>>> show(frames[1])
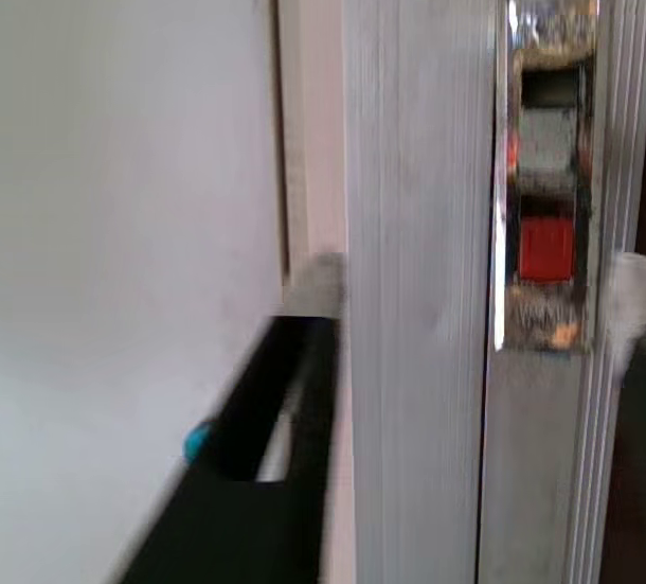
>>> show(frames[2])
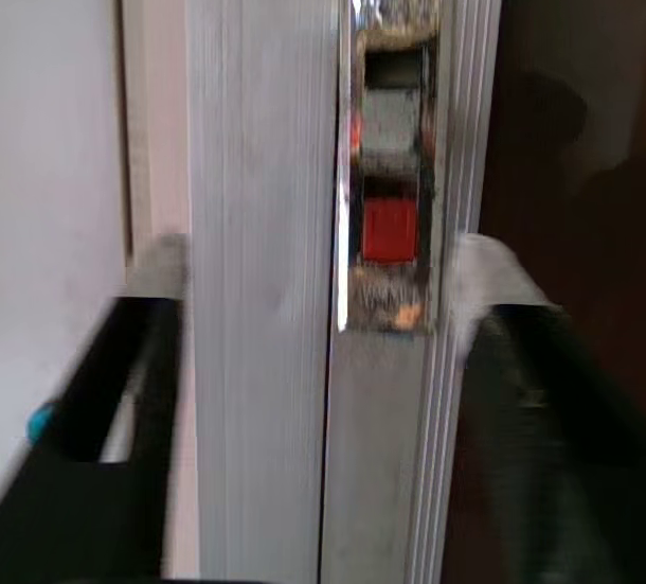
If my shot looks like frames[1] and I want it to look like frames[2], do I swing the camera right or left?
right
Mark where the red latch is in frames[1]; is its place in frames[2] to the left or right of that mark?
left
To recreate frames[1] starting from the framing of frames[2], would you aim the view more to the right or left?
left
